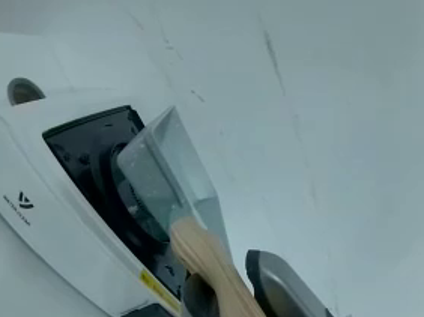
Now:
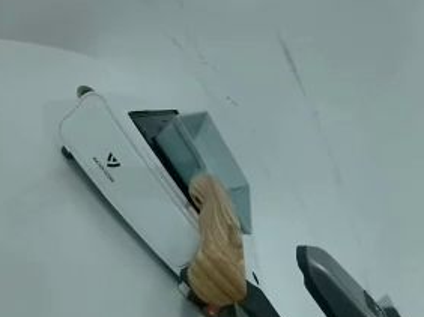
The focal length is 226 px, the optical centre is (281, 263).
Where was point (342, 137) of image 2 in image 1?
[322, 145]
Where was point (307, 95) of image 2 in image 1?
[286, 94]
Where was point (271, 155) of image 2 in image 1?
[239, 161]
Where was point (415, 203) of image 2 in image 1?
[395, 219]
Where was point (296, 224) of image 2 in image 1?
[261, 233]
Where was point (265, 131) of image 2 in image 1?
[234, 133]
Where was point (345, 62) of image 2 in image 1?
[334, 59]
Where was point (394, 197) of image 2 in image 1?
[373, 212]
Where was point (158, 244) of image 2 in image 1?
[91, 289]
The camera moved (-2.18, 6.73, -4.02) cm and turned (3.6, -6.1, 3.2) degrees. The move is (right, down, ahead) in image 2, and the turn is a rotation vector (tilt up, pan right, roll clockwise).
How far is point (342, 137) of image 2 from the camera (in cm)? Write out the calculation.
Same point in image 1: (322, 145)
Lens distortion: too large to triangulate
Estimated depth ~ 44.9 cm
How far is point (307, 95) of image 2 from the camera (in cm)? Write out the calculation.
Same point in image 1: (286, 94)
Lens distortion: too large to triangulate
Estimated depth ~ 38.8 cm
